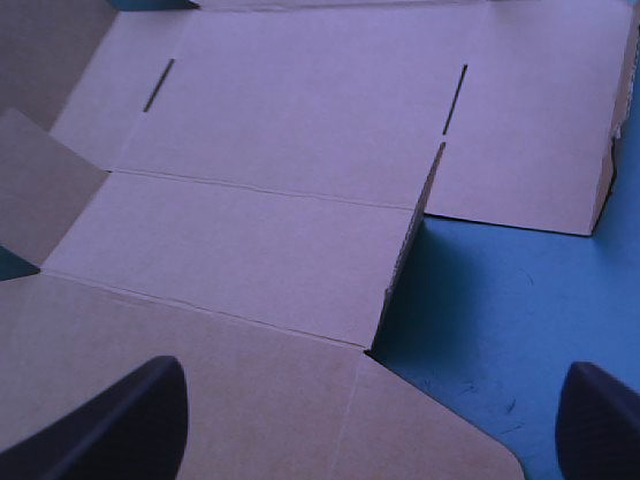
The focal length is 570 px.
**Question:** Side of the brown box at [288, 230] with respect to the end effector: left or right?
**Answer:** Left

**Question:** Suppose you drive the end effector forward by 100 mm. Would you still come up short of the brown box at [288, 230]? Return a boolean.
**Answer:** True

